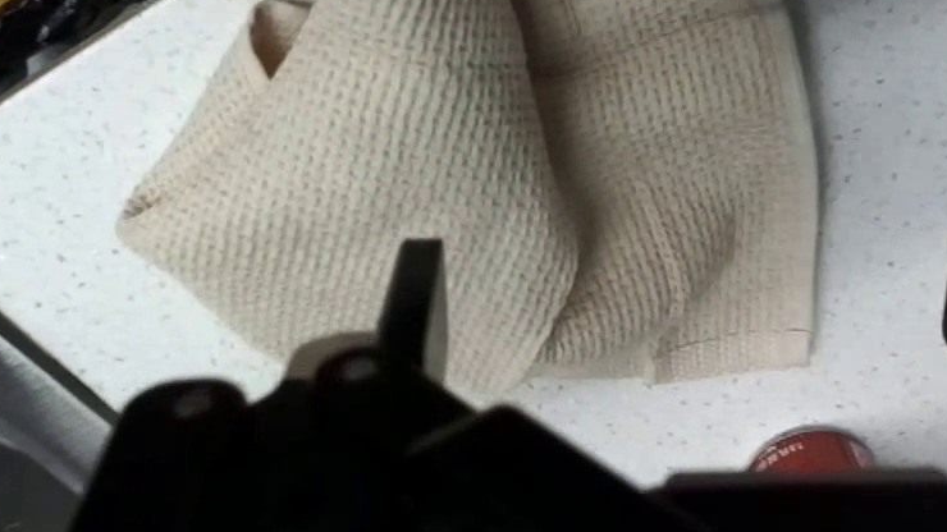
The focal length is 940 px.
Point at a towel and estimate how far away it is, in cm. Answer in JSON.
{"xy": [504, 85], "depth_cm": 26.7}
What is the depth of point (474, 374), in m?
0.322
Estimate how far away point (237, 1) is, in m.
0.301
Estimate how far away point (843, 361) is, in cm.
36.7
